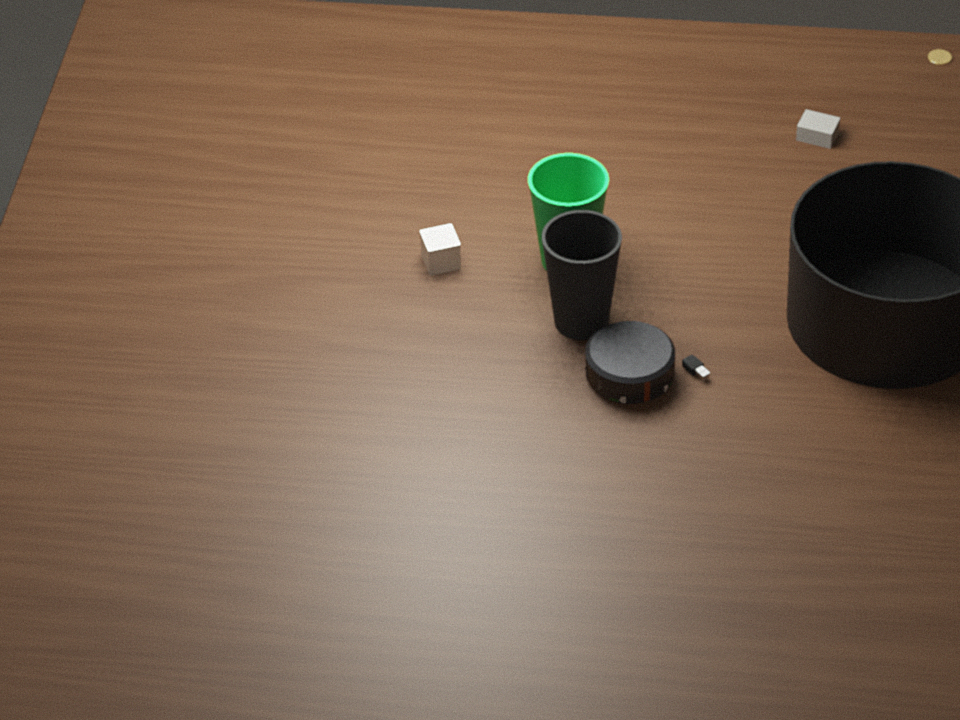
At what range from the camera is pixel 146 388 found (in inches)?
98.95

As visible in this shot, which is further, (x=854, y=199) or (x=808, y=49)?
(x=808, y=49)

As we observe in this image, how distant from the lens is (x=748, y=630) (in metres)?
2.282

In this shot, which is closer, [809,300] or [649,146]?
[809,300]

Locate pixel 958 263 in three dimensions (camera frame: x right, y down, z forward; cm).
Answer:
(46.9, -9.4, 258.6)

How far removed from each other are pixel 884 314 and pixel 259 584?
2.037 feet

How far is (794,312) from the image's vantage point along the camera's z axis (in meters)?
2.515

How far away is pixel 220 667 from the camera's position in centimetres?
226.6

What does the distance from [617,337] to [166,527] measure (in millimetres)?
462

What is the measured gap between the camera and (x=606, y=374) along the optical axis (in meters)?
2.465

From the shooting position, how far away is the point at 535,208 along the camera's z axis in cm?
256.2

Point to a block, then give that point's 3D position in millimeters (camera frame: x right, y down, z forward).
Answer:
[818,129], at (351, -239, 2738)

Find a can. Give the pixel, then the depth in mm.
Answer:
(630,362), 2473 mm

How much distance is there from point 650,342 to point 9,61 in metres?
2.168

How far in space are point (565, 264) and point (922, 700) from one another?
536mm

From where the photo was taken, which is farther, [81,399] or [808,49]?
[808,49]

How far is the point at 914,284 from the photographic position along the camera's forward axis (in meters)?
2.587

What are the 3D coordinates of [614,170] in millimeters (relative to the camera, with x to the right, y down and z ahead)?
(139, -196, 2728)

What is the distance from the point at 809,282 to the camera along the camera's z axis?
245.8 centimetres
